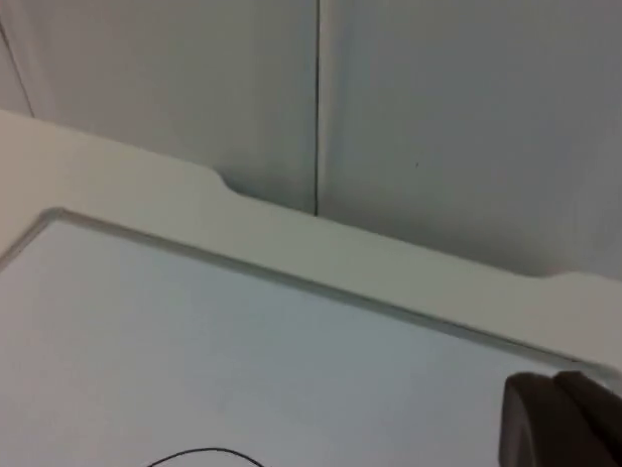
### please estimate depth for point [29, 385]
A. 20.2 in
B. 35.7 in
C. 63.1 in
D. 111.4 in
A.

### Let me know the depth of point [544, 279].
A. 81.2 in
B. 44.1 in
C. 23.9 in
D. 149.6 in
C.

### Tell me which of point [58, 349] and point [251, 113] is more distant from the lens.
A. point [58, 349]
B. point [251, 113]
B.

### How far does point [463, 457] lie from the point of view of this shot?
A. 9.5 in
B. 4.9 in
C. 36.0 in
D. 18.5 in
D.

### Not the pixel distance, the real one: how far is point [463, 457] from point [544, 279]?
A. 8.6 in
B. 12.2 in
A.

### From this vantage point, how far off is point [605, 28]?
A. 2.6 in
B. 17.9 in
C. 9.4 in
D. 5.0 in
B.

